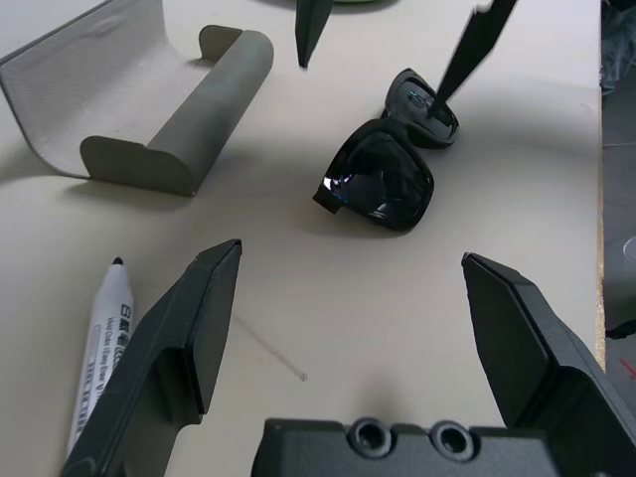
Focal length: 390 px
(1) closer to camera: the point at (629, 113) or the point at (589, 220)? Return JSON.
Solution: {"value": "point at (589, 220)"}
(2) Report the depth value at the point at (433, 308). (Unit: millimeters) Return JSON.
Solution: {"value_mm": 166}
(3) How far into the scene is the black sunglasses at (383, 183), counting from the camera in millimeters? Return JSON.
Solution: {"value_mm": 198}
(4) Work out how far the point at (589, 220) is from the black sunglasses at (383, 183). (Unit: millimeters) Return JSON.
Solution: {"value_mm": 119}
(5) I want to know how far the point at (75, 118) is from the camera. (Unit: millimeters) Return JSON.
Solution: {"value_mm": 220}
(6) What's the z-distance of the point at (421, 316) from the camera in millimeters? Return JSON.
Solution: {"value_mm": 163}
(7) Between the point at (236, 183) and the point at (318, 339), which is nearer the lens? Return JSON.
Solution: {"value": "point at (318, 339)"}
